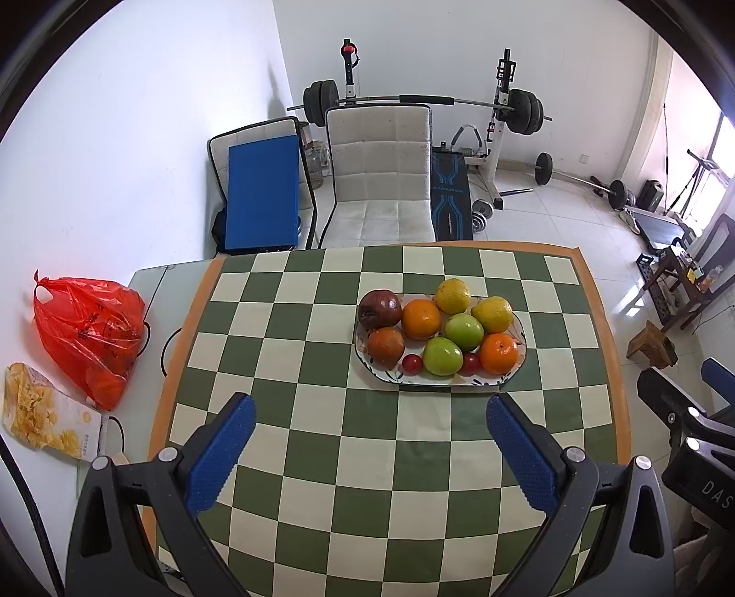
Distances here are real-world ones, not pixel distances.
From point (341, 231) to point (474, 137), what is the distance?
5.042 ft

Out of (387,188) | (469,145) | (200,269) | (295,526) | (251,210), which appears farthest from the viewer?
(469,145)

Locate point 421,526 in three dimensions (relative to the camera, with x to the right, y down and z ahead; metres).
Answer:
(0.071, 0.296, 0.301)

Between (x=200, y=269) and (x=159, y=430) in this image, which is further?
(x=200, y=269)

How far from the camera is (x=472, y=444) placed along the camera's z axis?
359 millimetres

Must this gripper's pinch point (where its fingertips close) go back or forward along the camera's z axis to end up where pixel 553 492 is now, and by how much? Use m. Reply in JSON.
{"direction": "back", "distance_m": 0.076}

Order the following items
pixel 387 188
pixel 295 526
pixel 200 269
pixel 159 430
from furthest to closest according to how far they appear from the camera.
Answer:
pixel 387 188 → pixel 200 269 → pixel 159 430 → pixel 295 526

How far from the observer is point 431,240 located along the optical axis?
0.979 meters

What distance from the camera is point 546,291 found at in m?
0.485

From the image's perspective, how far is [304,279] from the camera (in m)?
0.540

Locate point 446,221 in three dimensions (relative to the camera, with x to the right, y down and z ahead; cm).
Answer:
(42.5, -50.3, 147.1)

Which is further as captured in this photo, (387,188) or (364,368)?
(387,188)

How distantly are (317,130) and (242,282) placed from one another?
5.923 feet

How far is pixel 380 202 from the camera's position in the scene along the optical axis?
1125 mm

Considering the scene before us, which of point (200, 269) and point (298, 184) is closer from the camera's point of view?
point (200, 269)

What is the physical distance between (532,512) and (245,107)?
72.24 inches

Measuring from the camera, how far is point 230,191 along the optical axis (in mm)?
928

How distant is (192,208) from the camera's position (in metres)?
0.880

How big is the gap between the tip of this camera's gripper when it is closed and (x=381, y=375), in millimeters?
279

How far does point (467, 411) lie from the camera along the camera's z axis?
0.386m

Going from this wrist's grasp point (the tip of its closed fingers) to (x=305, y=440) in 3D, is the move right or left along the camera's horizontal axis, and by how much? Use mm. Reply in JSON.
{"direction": "left", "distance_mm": 95}

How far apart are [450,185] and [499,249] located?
122.6 cm

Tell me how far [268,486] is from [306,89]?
1.898 meters

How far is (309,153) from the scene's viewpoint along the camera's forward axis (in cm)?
176.8

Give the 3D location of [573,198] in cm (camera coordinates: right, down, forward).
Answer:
(174.9, -97.4, 180.7)

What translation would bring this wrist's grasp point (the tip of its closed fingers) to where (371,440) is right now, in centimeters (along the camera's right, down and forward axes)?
(0.3, 15.0, 24.6)

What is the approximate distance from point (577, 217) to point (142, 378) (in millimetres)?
2589
